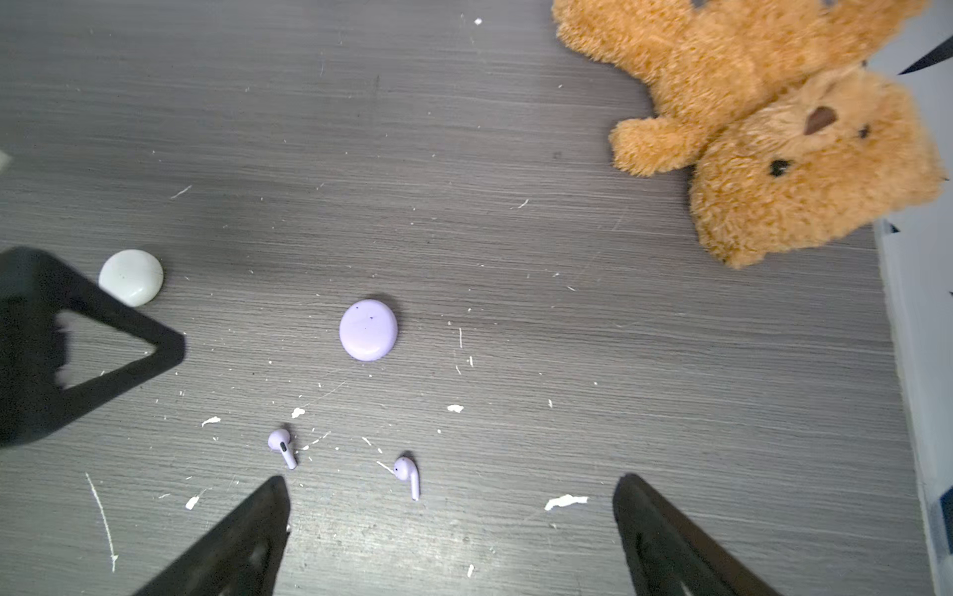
the pale purple charging case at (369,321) horizontal offset from tool tip ... Left 2.7 inches.
the pale purple charging case distance along gripper axis ... 7.2 inches.
